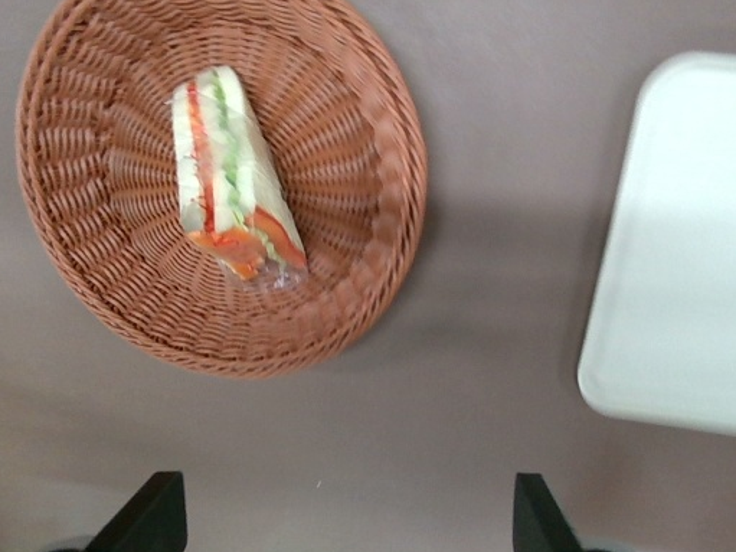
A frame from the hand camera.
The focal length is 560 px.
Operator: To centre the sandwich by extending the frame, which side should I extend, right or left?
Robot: left
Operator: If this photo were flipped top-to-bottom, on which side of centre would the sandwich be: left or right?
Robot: left
